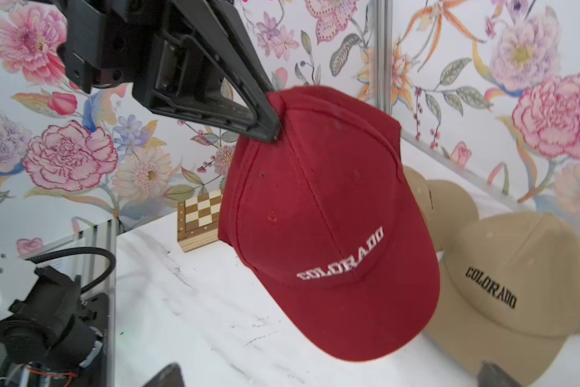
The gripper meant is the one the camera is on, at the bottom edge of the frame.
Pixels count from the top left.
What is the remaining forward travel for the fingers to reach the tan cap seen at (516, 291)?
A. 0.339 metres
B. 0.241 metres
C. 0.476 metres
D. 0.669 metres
B.
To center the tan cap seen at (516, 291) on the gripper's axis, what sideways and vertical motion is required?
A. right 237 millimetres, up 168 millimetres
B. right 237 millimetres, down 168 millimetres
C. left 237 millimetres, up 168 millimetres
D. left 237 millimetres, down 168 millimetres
B.
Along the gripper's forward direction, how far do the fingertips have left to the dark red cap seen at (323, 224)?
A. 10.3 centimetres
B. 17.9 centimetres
A.
